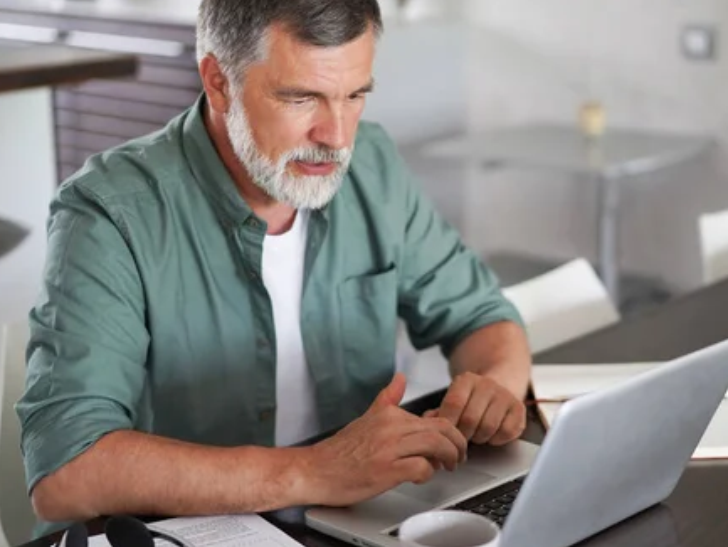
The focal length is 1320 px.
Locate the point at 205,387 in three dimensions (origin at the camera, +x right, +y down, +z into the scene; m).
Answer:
(-0.20, 0.14, 1.67)

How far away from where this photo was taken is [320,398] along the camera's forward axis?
1755 millimetres

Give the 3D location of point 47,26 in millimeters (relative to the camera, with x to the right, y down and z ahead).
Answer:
(-992, -776, 4176)

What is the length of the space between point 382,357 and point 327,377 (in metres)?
0.10

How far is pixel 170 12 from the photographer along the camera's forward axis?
393cm

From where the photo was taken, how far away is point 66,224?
1.55 metres

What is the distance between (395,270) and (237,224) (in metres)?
0.27

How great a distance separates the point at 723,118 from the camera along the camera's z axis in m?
3.66

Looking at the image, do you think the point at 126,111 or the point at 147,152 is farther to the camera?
the point at 126,111

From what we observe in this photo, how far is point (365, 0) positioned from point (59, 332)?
52 centimetres

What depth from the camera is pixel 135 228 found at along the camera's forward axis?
1585mm

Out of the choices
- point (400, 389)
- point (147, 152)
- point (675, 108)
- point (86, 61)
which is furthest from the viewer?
point (675, 108)

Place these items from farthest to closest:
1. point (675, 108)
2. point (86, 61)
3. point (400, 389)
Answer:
point (675, 108) → point (86, 61) → point (400, 389)

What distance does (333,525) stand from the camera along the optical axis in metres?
1.26

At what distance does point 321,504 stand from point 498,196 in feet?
10.0

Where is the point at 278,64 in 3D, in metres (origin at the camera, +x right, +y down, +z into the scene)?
(-0.10, -0.24, 1.54)

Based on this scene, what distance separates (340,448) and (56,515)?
0.98 feet

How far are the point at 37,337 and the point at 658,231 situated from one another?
8.99 ft

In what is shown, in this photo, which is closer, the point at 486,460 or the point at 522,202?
the point at 486,460

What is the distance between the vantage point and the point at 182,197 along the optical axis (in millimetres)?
1635

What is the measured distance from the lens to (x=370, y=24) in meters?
1.57

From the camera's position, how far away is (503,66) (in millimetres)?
4135
